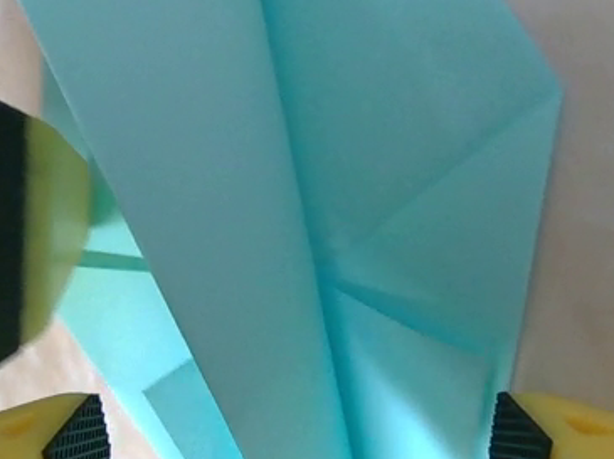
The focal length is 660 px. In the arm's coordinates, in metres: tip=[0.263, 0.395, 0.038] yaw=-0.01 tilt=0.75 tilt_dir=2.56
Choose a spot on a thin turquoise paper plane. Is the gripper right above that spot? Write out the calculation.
Thin turquoise paper plane: at (313, 105)
Spot straight below the gripper: (397, 369)
Error right in the picture ≈ -0.016 m
Error up in the picture ≈ 0.046 m
Picture right, in the arm's axes = (cos(yaw), sin(yaw)) = (cos(-0.01), sin(-0.01)) = (1.000, -0.010)
Picture up, in the arm's axes = (-sin(yaw), cos(yaw)) = (0.010, 1.000)
Move = error right * picture right + error up * picture up = -0.016 * (1.000, -0.010) + 0.046 * (0.010, 1.000) = (-0.016, 0.046) m
Goal = tip + move = (0.263, 0.395) + (-0.016, 0.046) = (0.247, 0.441) m
Distance to move = sqrt((-0.016)^2 + 0.046^2) = 0.049 m
Lined up (within 0.02 m)? 0.049 >= 0.02, so no
